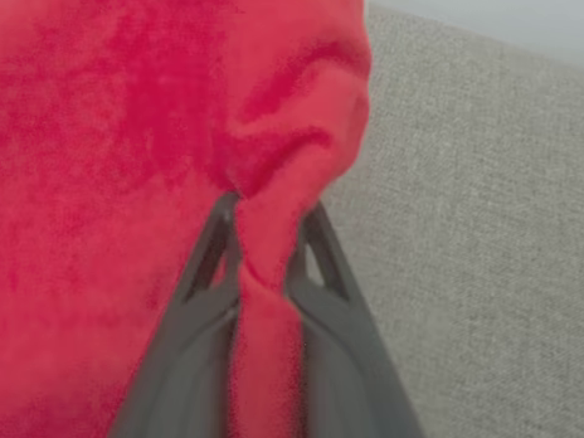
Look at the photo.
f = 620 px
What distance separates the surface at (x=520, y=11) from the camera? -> 413 mm
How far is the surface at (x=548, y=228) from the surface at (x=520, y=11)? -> 257 mm
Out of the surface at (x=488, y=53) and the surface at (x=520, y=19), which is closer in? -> The surface at (x=488, y=53)
